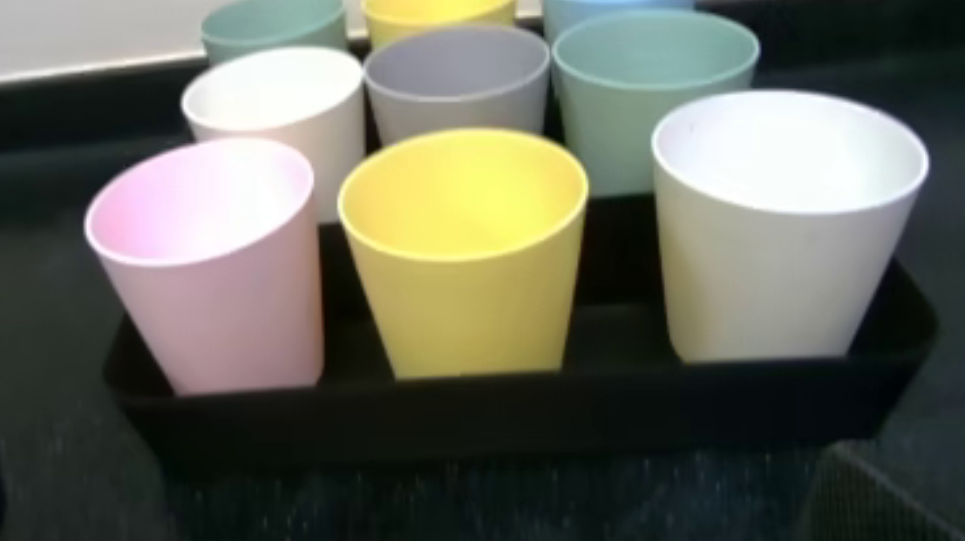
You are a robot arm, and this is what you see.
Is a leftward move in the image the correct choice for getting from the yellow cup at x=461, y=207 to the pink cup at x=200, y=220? yes
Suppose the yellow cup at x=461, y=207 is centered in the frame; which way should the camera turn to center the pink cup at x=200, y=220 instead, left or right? left
